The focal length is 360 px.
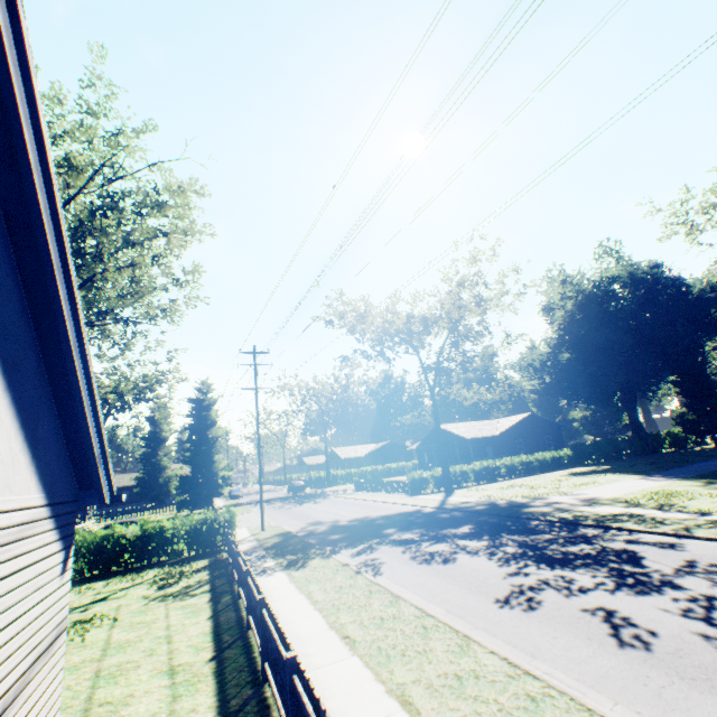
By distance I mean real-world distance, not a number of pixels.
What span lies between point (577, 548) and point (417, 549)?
5.28 meters

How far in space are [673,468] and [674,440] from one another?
23.8 meters

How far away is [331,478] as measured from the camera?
59.4 meters

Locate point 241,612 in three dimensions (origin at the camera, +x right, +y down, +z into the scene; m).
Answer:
(-3.08, 6.68, 9.44)

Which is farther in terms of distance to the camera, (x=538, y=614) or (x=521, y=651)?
(x=538, y=614)

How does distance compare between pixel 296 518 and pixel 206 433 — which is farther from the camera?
pixel 206 433

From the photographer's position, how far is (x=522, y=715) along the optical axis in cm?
451

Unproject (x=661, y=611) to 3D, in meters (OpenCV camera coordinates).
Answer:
(5.73, 4.78, 6.78)

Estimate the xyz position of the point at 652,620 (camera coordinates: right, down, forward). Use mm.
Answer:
(5338, 4749, 6508)

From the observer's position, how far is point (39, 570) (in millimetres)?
4590

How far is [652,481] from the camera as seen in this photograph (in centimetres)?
2227

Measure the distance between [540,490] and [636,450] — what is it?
26.6 m

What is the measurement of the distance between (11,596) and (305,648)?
506 centimetres

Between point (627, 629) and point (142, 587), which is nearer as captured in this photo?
point (627, 629)

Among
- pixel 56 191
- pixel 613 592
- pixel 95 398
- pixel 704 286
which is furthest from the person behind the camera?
pixel 704 286

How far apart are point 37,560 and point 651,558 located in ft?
43.1

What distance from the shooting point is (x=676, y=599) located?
7133mm

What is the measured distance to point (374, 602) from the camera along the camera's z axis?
8.70 meters

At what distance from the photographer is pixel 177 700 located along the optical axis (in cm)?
593

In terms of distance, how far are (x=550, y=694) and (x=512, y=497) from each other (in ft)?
65.1

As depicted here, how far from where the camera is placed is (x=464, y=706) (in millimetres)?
4801

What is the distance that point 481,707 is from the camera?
15.5ft

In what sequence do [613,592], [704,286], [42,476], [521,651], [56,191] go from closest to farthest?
[56,191] → [42,476] → [521,651] → [613,592] → [704,286]
